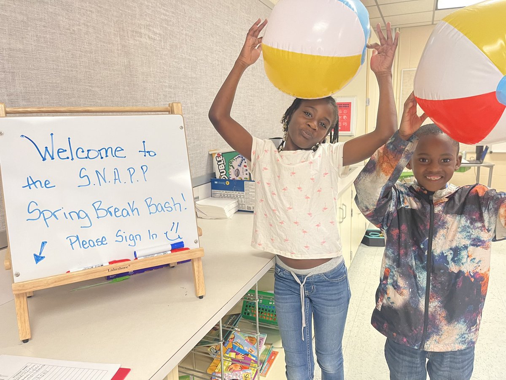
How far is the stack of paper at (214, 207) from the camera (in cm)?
193.5
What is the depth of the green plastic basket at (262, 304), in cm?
172.3
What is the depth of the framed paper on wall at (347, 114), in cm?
361.7
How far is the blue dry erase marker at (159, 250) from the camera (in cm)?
107.5
